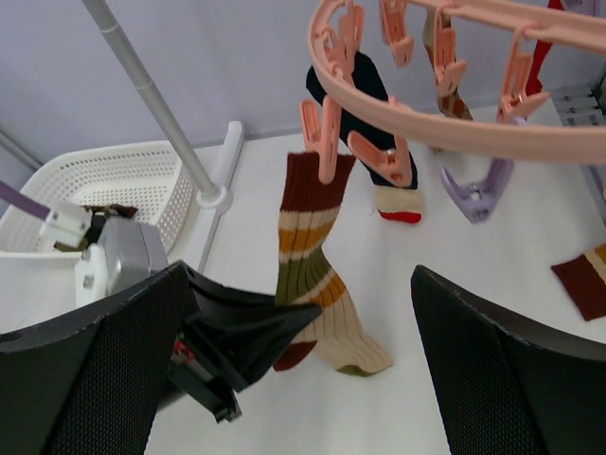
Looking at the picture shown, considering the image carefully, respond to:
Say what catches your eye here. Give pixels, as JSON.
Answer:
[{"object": "navy sock", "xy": [370, 83]}, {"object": "lilac clip", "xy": [488, 185]}]

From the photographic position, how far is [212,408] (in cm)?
23.8

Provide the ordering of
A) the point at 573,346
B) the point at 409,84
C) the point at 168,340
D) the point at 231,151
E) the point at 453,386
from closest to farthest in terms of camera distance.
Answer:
the point at 573,346 < the point at 453,386 < the point at 168,340 < the point at 409,84 < the point at 231,151

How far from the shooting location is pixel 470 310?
97 mm

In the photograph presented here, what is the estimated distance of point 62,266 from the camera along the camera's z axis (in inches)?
25.87

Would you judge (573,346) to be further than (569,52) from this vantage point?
No

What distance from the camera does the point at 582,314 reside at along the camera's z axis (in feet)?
1.357

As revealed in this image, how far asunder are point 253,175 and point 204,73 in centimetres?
20.1

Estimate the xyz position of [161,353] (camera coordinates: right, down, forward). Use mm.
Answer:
(-48, 42, 123)

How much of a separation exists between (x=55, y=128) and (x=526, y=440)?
98.1cm

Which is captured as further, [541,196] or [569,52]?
[569,52]

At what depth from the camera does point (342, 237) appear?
0.556 metres

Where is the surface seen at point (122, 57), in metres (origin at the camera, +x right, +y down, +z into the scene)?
(-0.202, -0.189, 0.408)

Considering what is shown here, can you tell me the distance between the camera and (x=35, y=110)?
2.524ft

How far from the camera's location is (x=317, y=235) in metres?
0.247

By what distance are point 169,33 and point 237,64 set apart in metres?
0.116

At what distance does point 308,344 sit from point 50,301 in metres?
0.549

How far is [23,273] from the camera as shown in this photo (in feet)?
2.292
